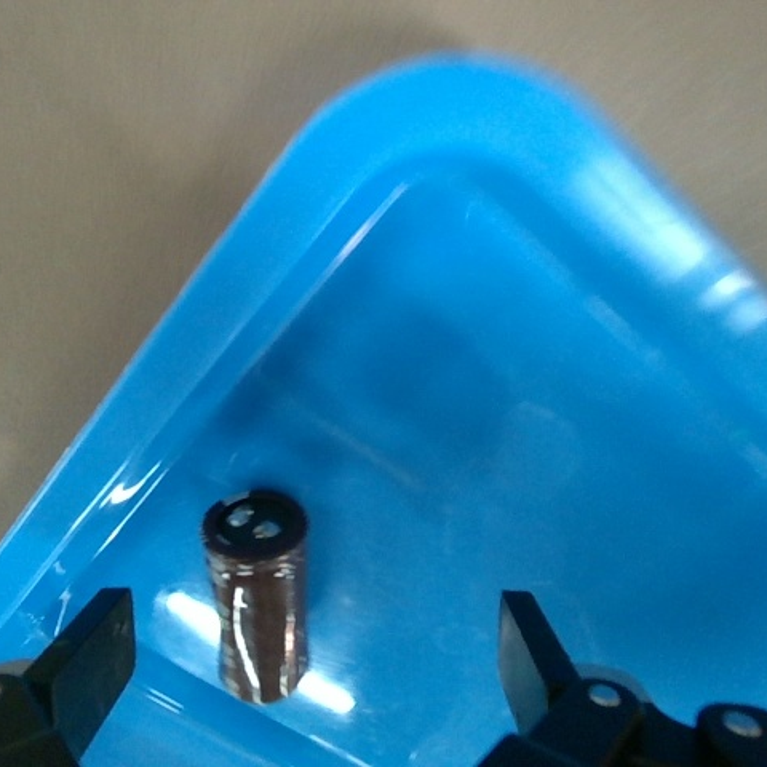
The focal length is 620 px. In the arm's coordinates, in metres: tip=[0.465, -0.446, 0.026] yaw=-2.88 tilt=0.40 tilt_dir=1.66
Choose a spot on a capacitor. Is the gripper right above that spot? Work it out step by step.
Capacitor: at (258, 593)
Spot straight below the gripper: (326, 556)
Gap right in the image ≈ -0.015 m
Gap up in the image ≈ 0.009 m (measured in the arm's xy plane; from this camera angle, the point appears below the landing spot)
Image right, in the arm's axes = (cos(yaw), sin(yaw)) = (cos(-2.88), sin(-2.88)) = (-0.966, -0.259)
Image up, in the arm's axes = (-sin(yaw), cos(yaw)) = (0.259, -0.966)
Move = gap right × image right + gap up × image up = -0.015 × (-0.966, -0.259) + 0.009 × (0.259, -0.966) = (0.017, -0.005) m
New position = tip + move = (0.465, -0.446) + (0.017, -0.005) = (0.482, -0.451) m
Distance to move = √(0.017² + (-0.005)²) = 0.018 m
Lined up (within 0.02 m)? 0.018 < 0.02, so yes
